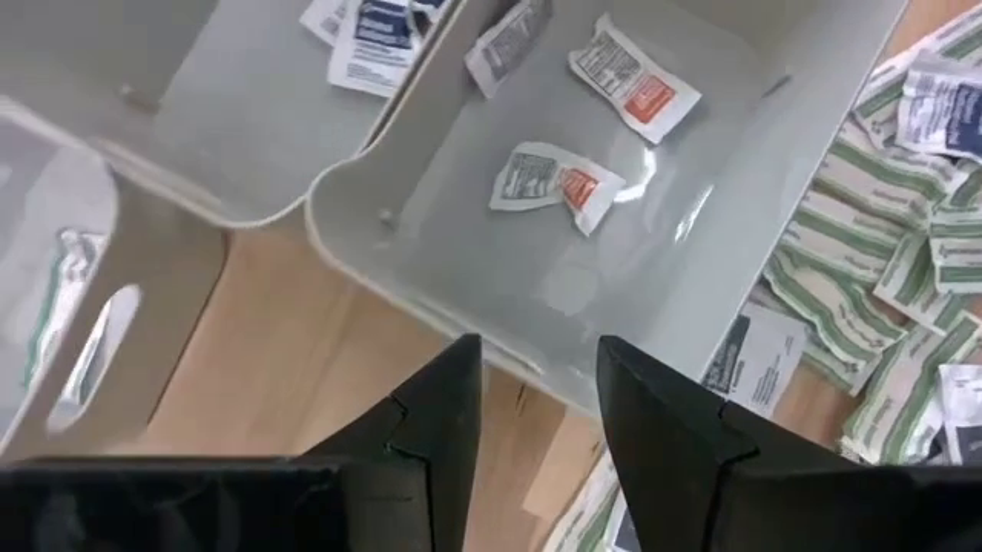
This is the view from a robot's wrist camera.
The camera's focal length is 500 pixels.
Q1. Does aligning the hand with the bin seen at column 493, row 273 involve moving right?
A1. no

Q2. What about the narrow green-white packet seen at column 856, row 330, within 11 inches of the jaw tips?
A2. yes

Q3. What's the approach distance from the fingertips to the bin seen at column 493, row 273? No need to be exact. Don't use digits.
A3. five inches

